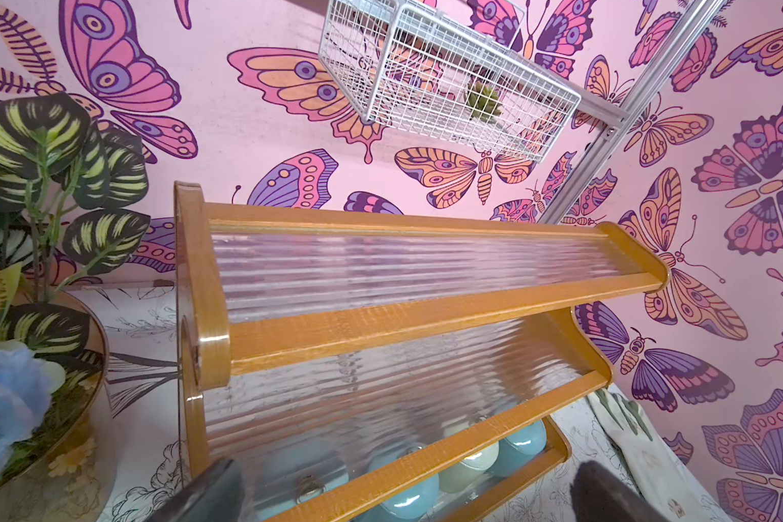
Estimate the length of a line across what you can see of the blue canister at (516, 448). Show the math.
True size ≈ 9.0 cm
Opposite edges: (487, 471), (544, 427)
Size in pixels = √((544 − 487)² + (471 − 427)²) = 72 px
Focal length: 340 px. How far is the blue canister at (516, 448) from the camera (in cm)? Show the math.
Distance from the camera = focal length × true size ÷ size in pixels = 340 × 9.0 ÷ 72 = 42.5 cm
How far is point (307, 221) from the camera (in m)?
0.21
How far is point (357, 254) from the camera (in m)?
0.22
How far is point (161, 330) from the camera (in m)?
0.44
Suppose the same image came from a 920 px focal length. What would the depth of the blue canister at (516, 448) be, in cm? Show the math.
Distance from the camera = focal length × true size ÷ size in pixels = 920 × 9.0 ÷ 72 = 115.0 cm
